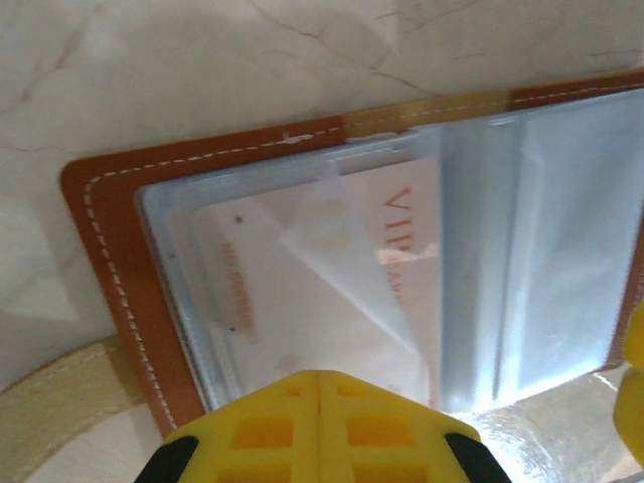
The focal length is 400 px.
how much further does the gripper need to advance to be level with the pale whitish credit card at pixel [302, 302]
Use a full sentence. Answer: The remaining forward travel before the fingers are even with the pale whitish credit card at pixel [302, 302] is 9 millimeters.
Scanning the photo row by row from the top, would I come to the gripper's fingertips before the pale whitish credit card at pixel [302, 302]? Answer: No.
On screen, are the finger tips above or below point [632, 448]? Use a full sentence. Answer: The finger tips appear above point [632, 448] in the frame.
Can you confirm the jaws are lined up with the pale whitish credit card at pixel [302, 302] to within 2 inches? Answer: Yes
